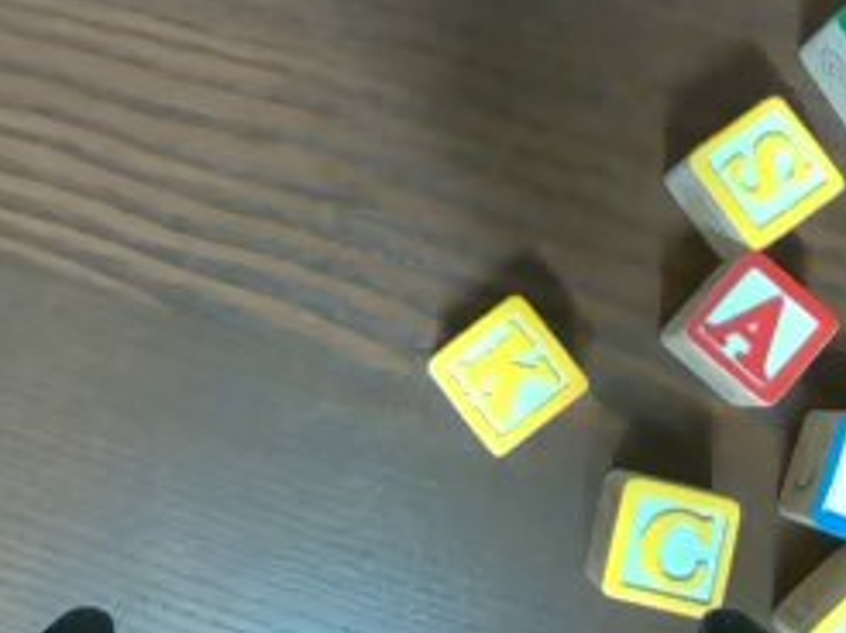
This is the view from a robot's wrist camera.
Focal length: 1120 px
the yellow cube at x=507, y=376 width across (inches): 1.2
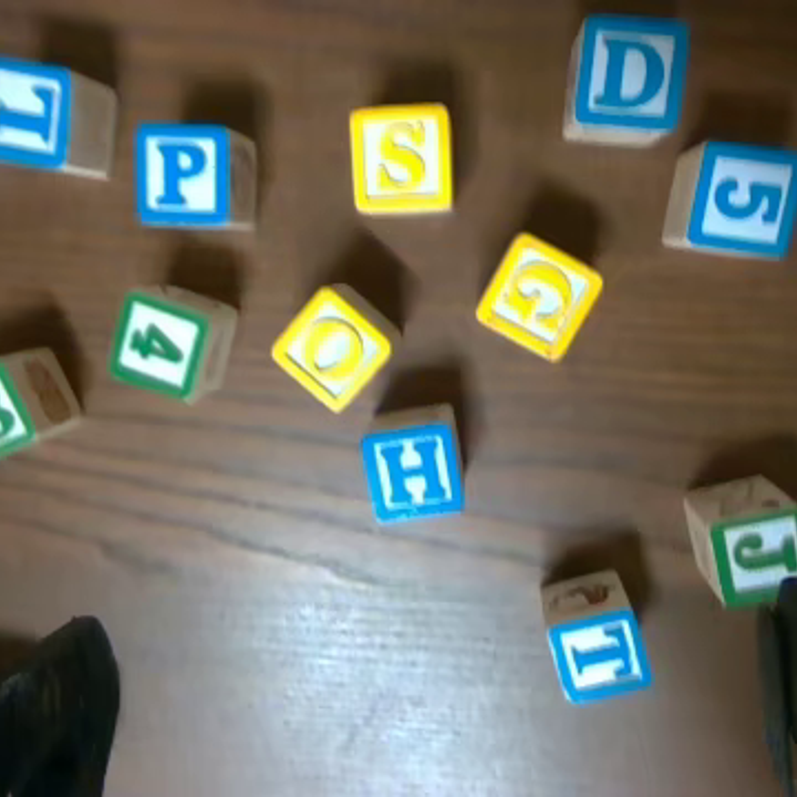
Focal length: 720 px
the block at x=545, y=288 width across (inches): 1.2
